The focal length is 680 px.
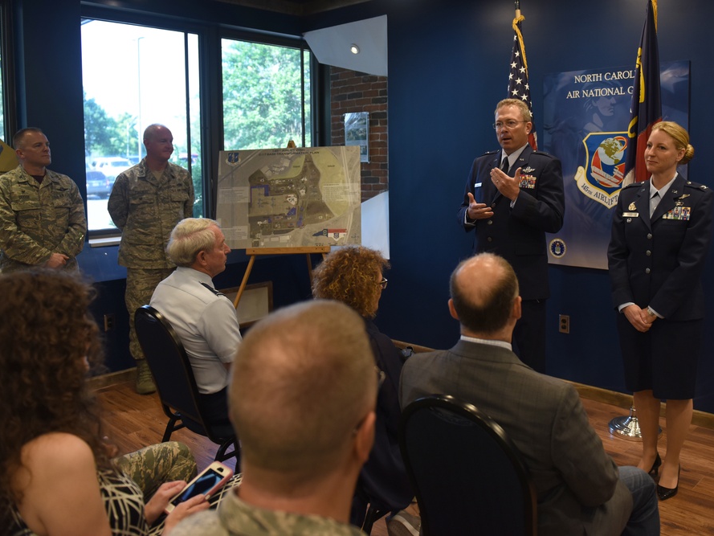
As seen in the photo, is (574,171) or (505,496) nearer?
(505,496)

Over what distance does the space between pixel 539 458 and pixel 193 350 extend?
1.43m

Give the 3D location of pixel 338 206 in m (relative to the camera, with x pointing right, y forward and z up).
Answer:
(-0.13, 4.79, 0.44)

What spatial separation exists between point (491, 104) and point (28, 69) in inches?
117

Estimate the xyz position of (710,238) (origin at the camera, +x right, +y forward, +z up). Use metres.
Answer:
(1.47, 2.82, 0.12)

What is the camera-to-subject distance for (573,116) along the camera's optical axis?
4.10 m

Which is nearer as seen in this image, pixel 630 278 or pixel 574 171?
pixel 630 278

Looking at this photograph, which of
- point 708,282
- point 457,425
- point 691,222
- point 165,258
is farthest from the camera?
point 165,258

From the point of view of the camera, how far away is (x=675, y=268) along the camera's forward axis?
9.49ft

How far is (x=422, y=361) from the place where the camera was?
5.91 ft

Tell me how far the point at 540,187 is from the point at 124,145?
3.11 metres

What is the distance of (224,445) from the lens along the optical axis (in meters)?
2.59

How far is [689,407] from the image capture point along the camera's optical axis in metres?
2.95

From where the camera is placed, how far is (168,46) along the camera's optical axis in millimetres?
5193

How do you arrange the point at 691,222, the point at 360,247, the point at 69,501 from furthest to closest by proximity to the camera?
the point at 691,222, the point at 360,247, the point at 69,501

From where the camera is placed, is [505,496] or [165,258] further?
[165,258]

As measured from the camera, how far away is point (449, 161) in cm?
484

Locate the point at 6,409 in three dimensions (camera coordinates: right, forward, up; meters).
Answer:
(-0.64, 1.25, -0.26)

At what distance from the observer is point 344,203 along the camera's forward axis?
15.7ft

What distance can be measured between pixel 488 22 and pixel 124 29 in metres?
2.61

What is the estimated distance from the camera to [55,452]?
124 centimetres

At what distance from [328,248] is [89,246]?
66.9 inches

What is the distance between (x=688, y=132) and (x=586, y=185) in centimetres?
63
